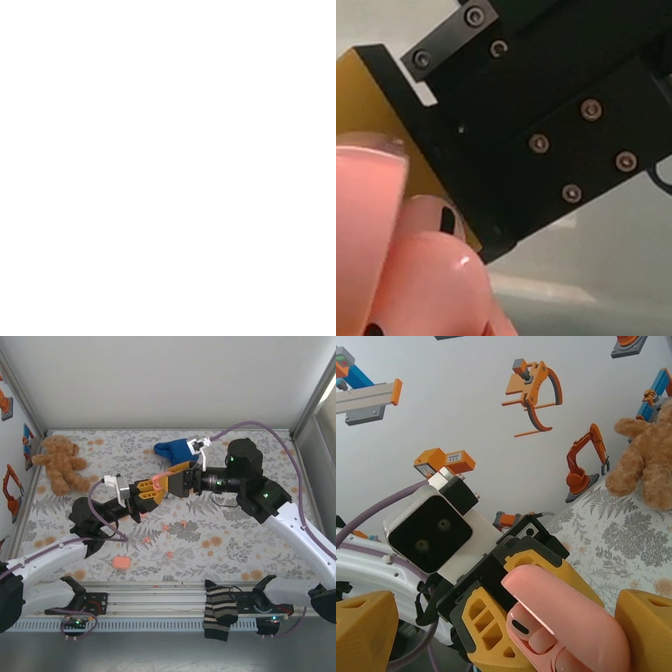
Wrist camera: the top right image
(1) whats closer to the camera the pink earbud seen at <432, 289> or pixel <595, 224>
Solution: The pink earbud seen at <432, 289>
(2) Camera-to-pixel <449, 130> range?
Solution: Roughly 177 millimeters
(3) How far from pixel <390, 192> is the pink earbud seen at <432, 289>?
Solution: Roughly 12 millimeters
